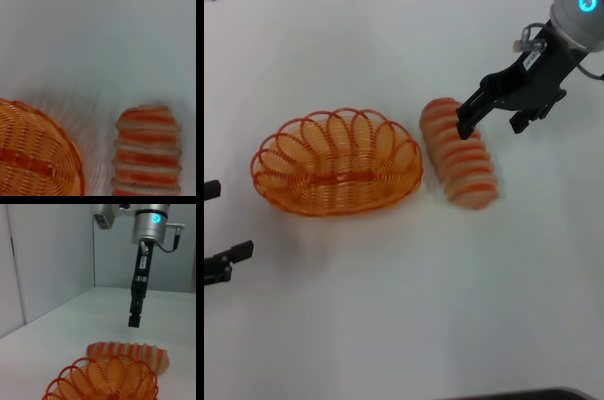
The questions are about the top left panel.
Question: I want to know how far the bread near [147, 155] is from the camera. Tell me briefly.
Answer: Maybe 0.238 m.

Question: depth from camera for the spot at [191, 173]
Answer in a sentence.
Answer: I'd estimate 0.251 m.

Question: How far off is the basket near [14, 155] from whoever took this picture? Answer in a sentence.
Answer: It's 0.303 m away.

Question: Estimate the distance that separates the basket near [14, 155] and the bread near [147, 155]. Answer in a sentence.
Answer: I'd say 0.162 m.

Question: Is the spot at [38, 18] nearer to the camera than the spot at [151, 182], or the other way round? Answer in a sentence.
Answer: That would be the spot at [151, 182].

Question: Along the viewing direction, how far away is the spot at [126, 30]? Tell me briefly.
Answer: 0.296 m, roughly.

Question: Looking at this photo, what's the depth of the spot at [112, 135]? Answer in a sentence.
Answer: I'd say 0.286 m.

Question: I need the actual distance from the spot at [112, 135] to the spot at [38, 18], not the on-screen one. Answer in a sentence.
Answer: That's roughly 0.190 m.

